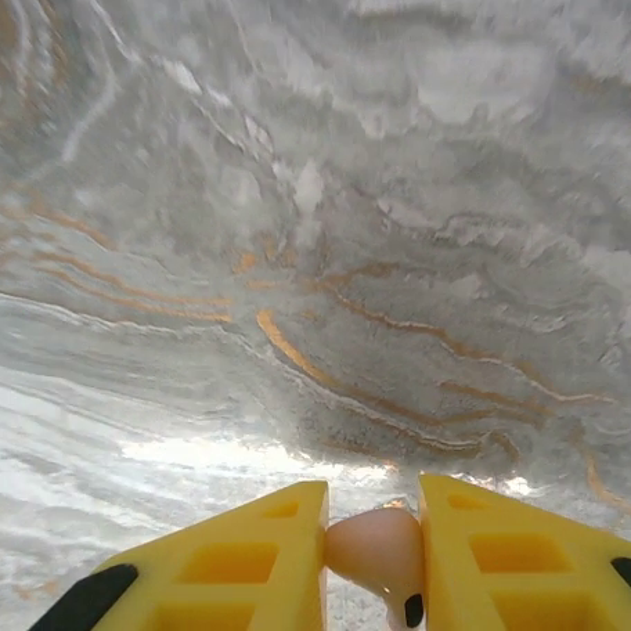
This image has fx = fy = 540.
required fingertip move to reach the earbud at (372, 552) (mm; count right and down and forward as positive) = [+0, +2, -8]
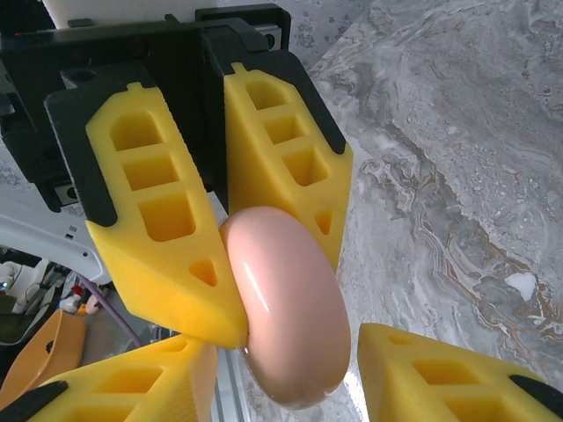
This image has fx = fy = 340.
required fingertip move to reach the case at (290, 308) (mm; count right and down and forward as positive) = [+0, -28, -19]
